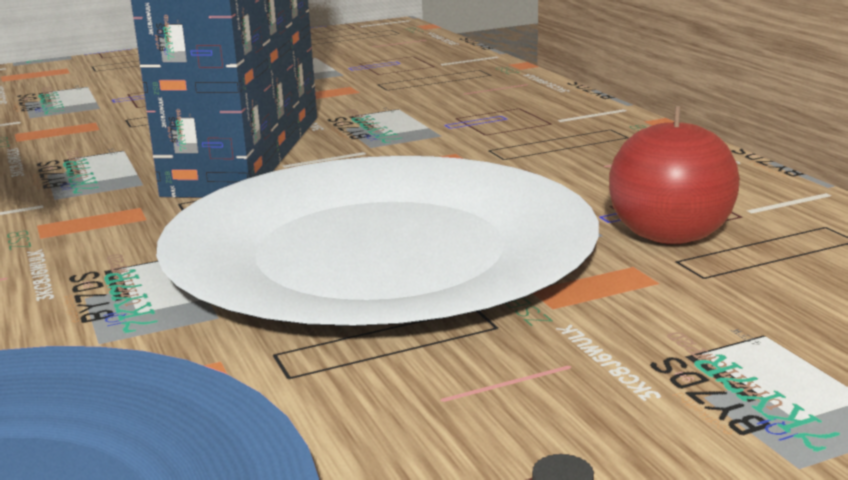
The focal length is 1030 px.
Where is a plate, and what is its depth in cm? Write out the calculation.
Position in the image: (377, 240)
Edges: (157, 250), (598, 229)
Size in the image = sqrt((598 - 157)**2 + (250 - 229)**2) = 441 px
Physical size ~ 21.8 cm
Distance from the camera = focal length * physical size / size in the image = 1030 * 21.8 / 441 = 50.9 cm
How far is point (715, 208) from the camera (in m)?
0.50
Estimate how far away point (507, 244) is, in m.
0.53
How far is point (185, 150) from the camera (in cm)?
61.0
